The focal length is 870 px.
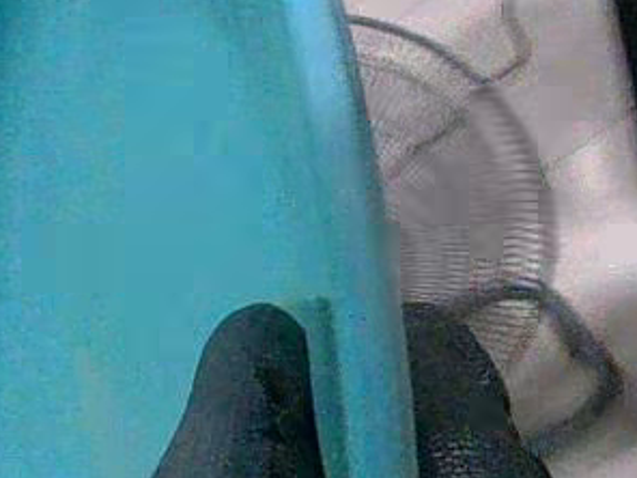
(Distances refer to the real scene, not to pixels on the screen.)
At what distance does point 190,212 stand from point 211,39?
0.024 metres

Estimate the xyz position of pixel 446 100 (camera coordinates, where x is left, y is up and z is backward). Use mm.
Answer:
(-111, 122, -782)

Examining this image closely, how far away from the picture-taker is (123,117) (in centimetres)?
12.6

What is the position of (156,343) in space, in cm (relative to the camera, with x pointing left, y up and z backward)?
(2.5, -1.6, -13.0)

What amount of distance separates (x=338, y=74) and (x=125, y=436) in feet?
0.342

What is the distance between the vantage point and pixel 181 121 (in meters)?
0.113

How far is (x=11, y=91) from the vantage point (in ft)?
0.517

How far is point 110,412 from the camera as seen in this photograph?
14.9 centimetres

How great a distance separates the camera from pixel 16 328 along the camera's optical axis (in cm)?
17.8

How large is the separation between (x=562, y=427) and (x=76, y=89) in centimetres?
89.4

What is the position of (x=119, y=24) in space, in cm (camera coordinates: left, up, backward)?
(2.8, 3.0, -12.2)

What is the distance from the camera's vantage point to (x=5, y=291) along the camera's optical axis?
0.179 m

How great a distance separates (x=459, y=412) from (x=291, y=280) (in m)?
0.030

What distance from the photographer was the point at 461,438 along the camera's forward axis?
0.229 feet

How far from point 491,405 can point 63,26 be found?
0.095m

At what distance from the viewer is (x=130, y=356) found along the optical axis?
0.139 metres

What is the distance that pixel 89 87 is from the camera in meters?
0.134
